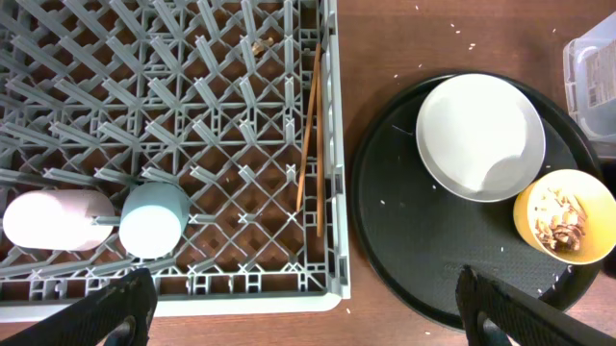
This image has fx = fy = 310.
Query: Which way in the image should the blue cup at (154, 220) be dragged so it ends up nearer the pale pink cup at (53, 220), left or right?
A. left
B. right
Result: A.
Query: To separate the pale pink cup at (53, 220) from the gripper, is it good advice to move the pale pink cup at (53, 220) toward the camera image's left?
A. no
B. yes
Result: B.
